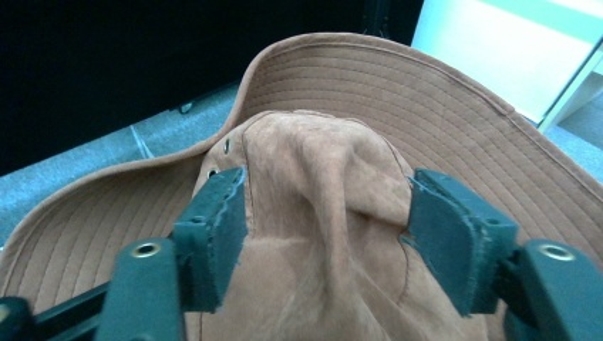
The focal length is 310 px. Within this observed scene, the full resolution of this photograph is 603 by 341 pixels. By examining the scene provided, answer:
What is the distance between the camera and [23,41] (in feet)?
2.912

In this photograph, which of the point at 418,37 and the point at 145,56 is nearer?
the point at 145,56

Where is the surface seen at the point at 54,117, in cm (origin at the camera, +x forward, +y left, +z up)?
(108.6, 87.2, 18.8)

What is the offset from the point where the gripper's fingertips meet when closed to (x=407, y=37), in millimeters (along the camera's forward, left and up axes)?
(1281, -473, 607)

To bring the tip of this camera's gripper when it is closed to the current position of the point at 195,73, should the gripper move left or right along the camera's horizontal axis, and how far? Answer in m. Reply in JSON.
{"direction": "left", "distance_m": 0.442}

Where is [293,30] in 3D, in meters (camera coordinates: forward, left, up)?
(1.348, 0.032, 0.611)

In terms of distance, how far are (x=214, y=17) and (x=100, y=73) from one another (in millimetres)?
445

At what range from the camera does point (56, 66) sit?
973mm

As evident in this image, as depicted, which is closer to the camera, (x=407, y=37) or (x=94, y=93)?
(x=94, y=93)

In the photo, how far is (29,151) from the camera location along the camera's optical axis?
112.4cm

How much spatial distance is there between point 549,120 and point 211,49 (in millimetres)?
1399

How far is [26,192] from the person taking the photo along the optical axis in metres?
1.187

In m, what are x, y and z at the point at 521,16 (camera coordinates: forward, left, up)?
(1.116, -0.801, 0.560)

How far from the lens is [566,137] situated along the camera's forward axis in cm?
130.4

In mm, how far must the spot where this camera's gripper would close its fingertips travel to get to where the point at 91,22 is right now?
1151

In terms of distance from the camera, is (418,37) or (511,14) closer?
(511,14)

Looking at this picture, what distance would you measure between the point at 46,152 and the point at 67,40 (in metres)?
0.473

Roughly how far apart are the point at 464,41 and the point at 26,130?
67.29 inches

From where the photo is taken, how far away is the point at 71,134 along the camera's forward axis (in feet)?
3.839

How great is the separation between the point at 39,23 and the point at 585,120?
2078mm

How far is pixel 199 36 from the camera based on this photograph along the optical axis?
1.162 meters

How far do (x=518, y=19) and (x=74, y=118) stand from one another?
1674 mm

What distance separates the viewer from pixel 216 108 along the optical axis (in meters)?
1.515

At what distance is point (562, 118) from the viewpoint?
1339mm
